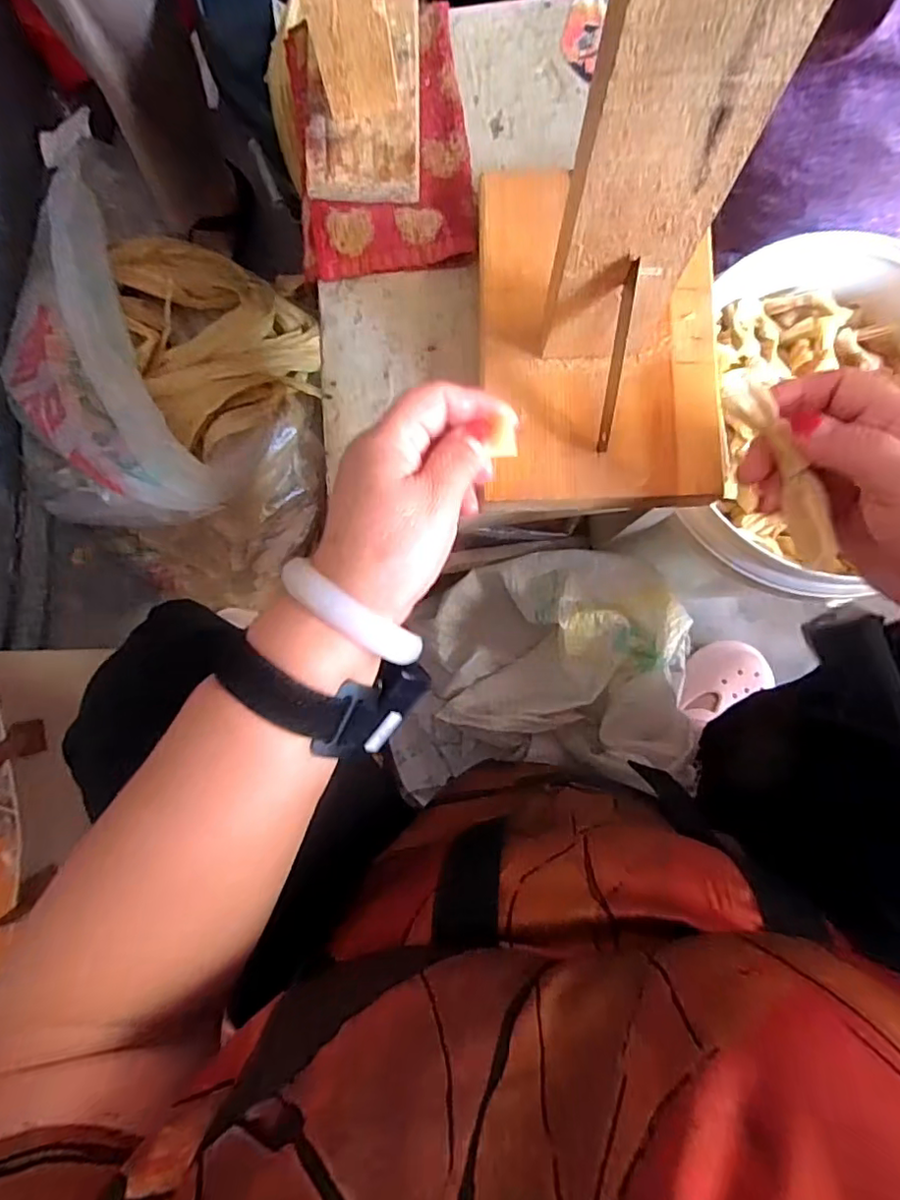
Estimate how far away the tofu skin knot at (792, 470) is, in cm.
28.9
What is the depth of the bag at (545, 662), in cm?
58.4
